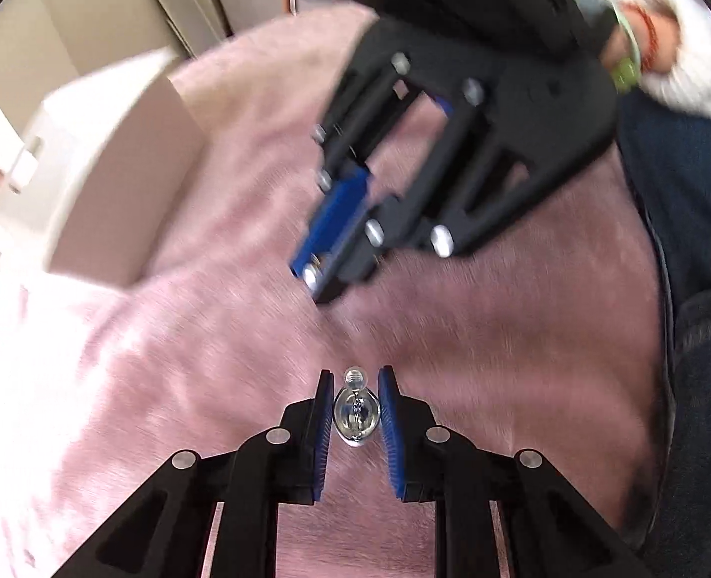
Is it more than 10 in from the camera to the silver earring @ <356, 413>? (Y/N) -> N
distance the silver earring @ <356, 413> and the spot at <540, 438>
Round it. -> approx. 9 cm
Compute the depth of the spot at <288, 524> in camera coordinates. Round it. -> approx. 10 cm
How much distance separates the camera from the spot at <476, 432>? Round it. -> approx. 12 cm
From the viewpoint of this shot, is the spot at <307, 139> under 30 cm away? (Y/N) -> Y
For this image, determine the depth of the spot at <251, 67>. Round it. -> approx. 39 cm
